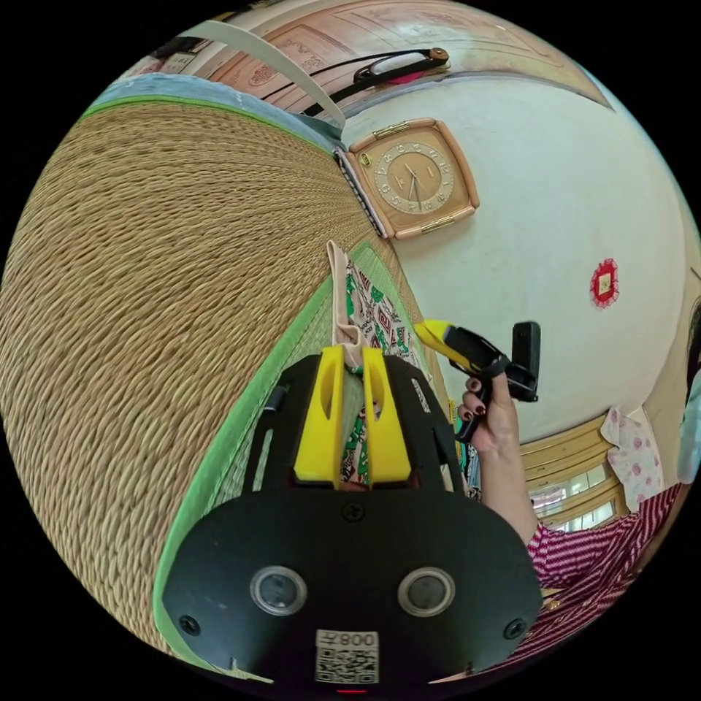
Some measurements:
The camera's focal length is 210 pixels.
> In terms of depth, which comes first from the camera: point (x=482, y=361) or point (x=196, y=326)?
point (x=196, y=326)
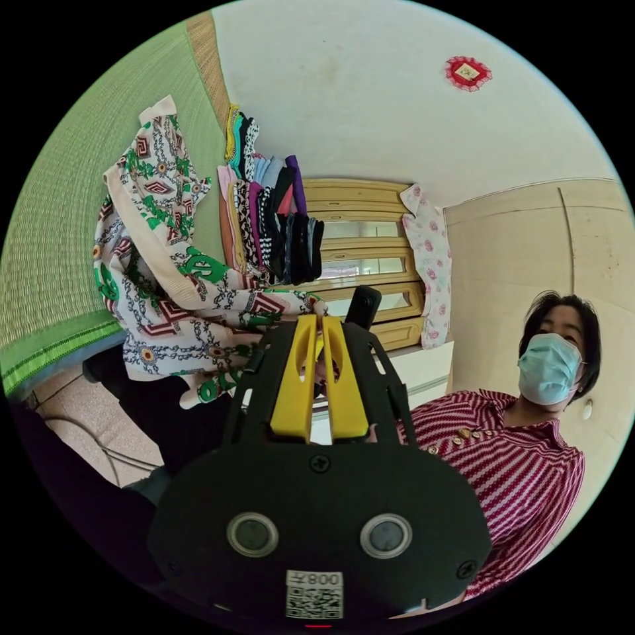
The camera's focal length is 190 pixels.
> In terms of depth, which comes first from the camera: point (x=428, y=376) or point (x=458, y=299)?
point (x=428, y=376)
